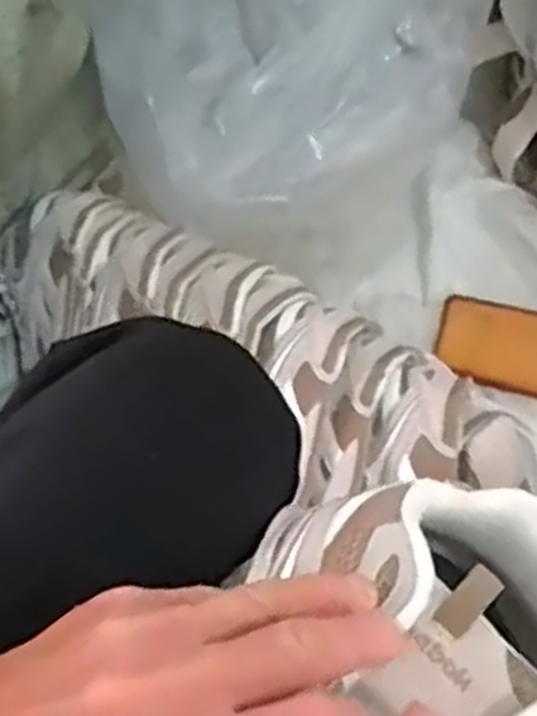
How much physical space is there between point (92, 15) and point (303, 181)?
0.682ft

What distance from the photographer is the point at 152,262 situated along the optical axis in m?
0.702

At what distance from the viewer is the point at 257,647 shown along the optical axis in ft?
0.823

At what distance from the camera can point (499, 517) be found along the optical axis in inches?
13.26

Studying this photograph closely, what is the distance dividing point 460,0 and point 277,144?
9.60 inches

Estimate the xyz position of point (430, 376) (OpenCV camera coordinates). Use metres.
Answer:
(0.113, 0.013, 0.662)

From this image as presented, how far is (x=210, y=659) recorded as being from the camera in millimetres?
246

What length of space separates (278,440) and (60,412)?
87mm

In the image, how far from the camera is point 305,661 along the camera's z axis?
0.826 feet

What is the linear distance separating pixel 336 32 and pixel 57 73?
0.706 feet

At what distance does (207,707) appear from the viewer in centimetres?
23.8

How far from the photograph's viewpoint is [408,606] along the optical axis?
296 millimetres

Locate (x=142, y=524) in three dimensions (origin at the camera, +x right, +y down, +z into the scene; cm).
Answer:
(-4.9, 6.5, 37.2)

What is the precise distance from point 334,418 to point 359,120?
0.221m

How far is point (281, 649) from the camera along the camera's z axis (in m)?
0.251

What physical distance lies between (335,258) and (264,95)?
22.8 cm

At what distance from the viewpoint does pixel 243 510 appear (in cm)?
37.8

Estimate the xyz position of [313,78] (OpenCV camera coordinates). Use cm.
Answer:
(3.2, -19.2, 65.5)
